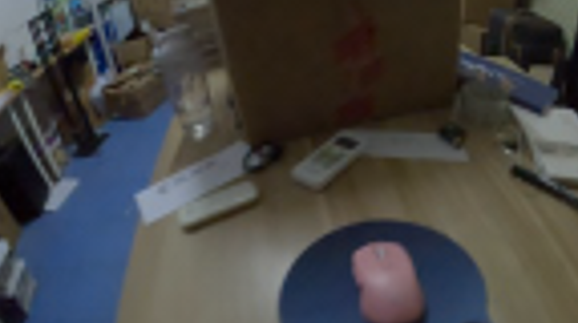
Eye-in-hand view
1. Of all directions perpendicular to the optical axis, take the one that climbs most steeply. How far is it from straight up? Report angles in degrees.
36
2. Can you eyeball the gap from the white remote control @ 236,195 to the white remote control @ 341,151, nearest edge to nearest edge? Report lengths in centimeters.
5.5
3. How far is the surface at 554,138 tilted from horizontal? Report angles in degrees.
1
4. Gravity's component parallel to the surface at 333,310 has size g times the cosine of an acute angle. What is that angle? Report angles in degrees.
89
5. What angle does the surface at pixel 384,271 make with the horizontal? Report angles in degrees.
13
